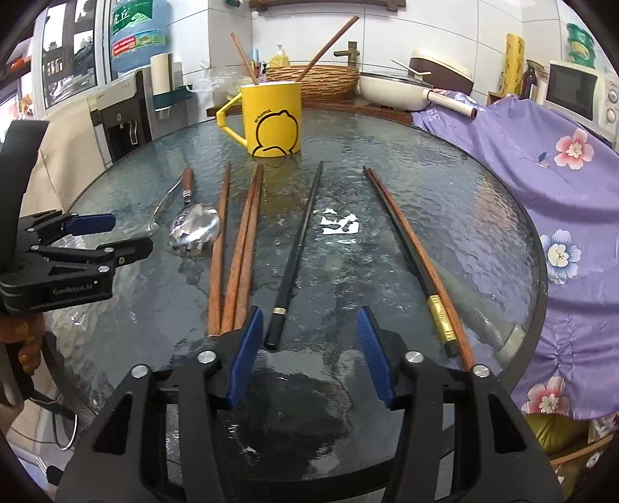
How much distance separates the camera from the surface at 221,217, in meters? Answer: 0.198
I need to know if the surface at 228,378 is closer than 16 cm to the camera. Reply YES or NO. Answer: YES
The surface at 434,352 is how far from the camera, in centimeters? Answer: 11.3
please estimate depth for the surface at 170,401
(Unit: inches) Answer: 2.4
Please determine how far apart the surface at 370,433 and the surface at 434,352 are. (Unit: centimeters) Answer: 5.8
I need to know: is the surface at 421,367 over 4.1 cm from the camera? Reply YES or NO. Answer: YES
